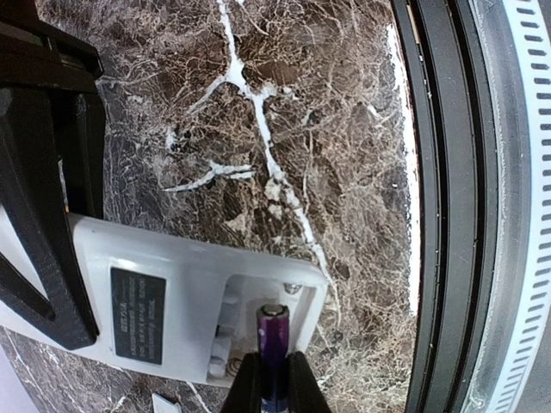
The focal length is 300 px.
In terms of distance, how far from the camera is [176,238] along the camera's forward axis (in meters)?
0.085

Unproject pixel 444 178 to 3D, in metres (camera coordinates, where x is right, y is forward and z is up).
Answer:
(0.114, 0.168, 0.019)

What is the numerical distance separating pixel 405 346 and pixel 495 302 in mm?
79

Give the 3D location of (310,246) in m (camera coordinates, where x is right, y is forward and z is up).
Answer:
(0.028, 0.197, -0.026)

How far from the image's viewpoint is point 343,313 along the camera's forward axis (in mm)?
201

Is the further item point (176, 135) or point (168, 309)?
point (176, 135)

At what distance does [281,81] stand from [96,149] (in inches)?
5.07

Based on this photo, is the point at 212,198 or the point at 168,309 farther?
the point at 212,198

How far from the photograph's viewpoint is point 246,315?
0.290 feet

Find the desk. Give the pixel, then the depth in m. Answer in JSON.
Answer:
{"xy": [284, 103], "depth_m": 0.182}

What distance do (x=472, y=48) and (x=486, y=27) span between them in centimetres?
2.3

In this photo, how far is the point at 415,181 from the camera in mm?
173

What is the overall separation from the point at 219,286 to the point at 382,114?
0.147 m

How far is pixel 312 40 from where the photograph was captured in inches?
6.67

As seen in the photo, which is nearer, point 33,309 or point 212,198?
point 33,309

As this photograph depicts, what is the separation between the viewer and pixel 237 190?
201 millimetres

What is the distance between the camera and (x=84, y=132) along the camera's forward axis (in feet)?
0.267

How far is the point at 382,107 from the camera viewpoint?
6.65 inches
